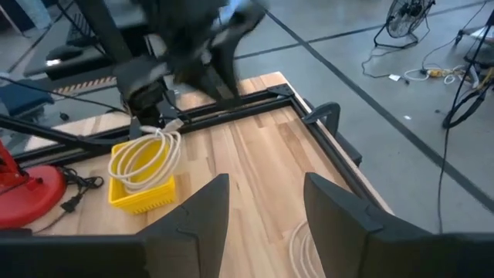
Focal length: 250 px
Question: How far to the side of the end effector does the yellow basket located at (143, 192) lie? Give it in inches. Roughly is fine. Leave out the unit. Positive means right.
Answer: -8

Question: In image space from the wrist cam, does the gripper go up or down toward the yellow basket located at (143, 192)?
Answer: down

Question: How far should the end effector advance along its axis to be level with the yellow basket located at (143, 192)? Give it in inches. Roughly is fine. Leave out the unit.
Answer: 11

